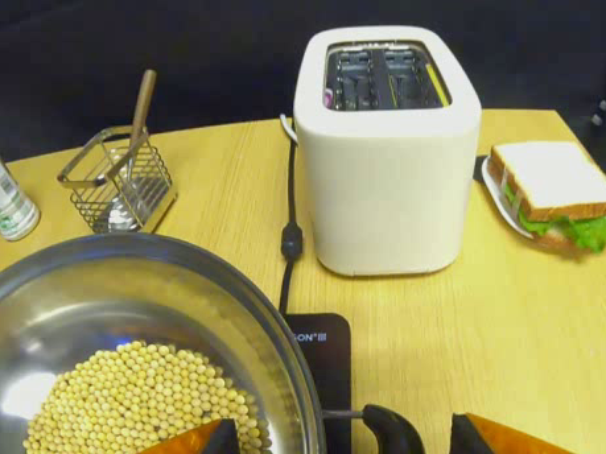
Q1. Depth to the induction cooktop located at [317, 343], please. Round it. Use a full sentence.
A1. The camera's distance to the induction cooktop located at [317, 343] comes out to 10 inches.

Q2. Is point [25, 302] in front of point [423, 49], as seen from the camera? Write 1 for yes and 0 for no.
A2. 1

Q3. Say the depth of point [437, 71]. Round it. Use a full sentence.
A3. In camera coordinates, point [437, 71] has a depth of 11 inches.

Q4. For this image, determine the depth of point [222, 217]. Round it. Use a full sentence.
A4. The picture puts point [222, 217] at a depth of 18 inches.

